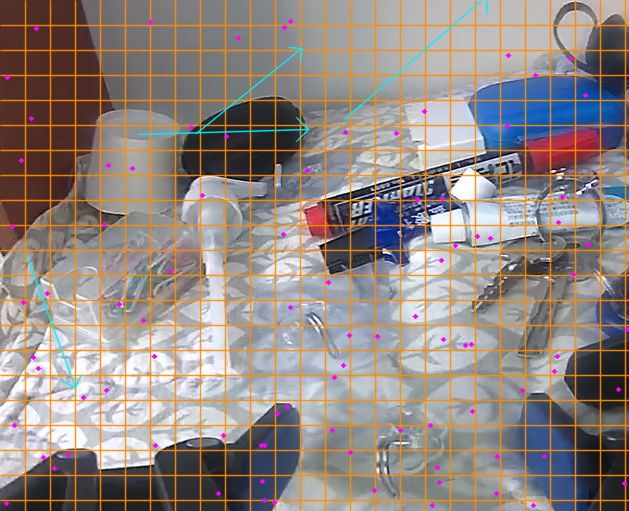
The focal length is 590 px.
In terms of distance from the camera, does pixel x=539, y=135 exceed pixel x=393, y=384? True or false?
true
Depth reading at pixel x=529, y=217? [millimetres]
190 millimetres
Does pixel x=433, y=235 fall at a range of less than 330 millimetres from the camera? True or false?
true
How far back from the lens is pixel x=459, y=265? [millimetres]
188 millimetres
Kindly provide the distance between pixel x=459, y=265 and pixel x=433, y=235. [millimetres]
20 millimetres
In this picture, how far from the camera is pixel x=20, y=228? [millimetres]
220 millimetres
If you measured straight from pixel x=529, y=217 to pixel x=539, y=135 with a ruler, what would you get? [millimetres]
57 millimetres
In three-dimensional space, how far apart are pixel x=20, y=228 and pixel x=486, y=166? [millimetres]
187 millimetres
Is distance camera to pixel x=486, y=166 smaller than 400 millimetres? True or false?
true
